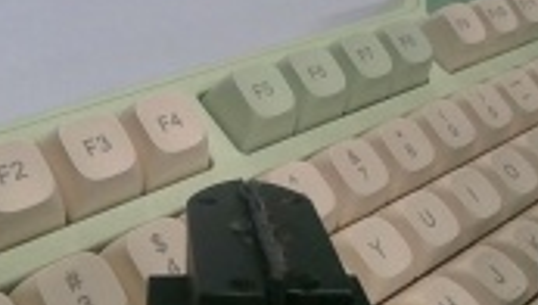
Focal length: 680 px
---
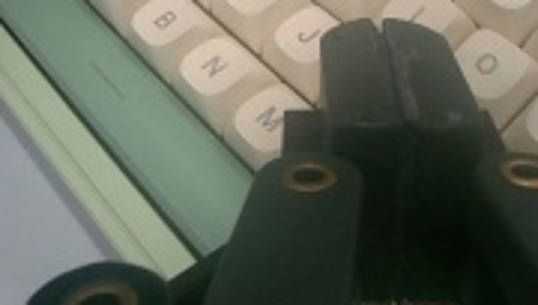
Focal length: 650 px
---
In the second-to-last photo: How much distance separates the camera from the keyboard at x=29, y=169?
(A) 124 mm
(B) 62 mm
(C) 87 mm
A
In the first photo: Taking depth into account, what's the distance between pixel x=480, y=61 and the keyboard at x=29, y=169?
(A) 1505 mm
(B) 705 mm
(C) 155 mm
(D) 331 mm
C
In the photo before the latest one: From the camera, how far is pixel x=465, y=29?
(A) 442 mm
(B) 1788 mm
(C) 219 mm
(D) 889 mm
C
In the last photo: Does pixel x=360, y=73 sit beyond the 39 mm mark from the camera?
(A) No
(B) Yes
B
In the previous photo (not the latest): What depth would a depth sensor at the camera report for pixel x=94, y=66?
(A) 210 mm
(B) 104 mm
A
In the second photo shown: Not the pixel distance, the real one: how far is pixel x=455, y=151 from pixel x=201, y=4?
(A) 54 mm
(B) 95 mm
B
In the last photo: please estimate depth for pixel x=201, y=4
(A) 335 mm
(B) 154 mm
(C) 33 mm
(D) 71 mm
B
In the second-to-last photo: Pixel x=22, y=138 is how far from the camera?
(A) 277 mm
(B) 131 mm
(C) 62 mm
B
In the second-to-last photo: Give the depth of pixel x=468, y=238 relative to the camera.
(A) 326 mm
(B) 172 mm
B
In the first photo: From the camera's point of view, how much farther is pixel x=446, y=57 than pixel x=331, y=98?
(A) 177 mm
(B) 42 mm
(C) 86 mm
B
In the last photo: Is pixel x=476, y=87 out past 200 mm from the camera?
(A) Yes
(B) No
B
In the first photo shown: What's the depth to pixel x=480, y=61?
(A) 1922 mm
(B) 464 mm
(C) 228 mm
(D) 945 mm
C
